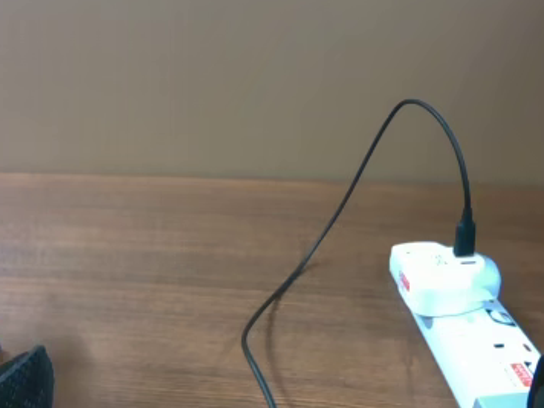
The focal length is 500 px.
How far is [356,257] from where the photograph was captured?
18.79 inches

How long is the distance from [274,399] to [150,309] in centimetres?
13.8

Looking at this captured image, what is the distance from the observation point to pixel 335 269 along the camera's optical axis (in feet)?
1.505

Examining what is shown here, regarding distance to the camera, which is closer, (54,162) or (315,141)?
(315,141)

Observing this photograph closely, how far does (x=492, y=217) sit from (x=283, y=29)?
320 millimetres

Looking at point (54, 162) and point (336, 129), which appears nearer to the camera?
point (336, 129)

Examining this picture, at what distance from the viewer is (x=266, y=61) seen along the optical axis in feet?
1.930

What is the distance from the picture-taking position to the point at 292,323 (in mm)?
392

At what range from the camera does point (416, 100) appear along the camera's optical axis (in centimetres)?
57.0

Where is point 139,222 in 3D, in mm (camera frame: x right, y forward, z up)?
(-142, 543, -20)

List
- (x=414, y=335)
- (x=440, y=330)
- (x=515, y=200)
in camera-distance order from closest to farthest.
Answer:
1. (x=440, y=330)
2. (x=414, y=335)
3. (x=515, y=200)

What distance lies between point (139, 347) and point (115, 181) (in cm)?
32.8

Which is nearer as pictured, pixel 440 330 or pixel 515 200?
pixel 440 330

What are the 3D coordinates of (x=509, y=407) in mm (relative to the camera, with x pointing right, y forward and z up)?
(138, 283, -118)

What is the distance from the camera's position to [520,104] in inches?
22.98

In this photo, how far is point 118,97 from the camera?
0.625 metres

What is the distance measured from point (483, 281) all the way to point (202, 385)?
0.685ft

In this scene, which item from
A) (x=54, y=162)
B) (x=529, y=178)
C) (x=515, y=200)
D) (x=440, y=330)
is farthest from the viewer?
(x=54, y=162)

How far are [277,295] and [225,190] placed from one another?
223 millimetres

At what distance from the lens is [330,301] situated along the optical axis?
0.416 metres

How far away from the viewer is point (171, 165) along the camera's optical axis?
66.1 cm

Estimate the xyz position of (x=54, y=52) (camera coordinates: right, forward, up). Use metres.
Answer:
(-0.264, 0.607, 0.184)

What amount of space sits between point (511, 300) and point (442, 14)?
1.066 feet
